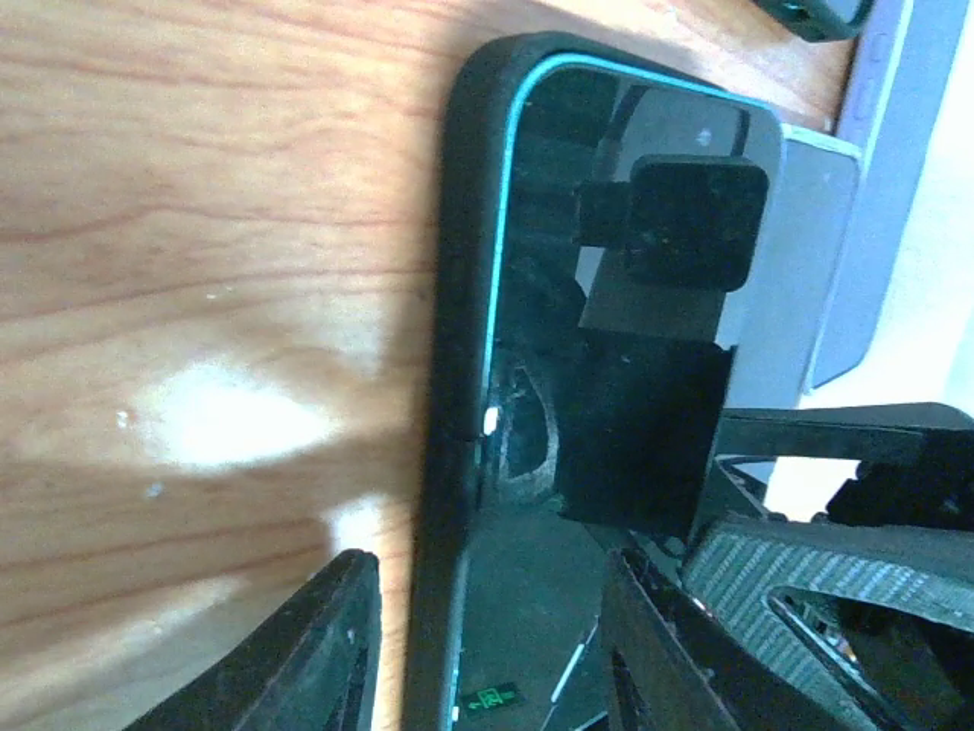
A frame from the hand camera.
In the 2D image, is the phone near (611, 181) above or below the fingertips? In the 2D image, the phone near (611, 181) is above the fingertips.
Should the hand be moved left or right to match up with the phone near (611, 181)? To center on the phone near (611, 181), the arm must translate right.
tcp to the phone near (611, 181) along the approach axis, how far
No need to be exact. Projected onto the approach axis, the distance from the fingertips to the phone near (611, 181) comes to 0.03 m.
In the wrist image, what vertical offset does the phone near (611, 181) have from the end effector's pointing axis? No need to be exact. The up/down move of the end effector in its own frame that lines it up with the phone near (611, 181) is 0.06 m up.
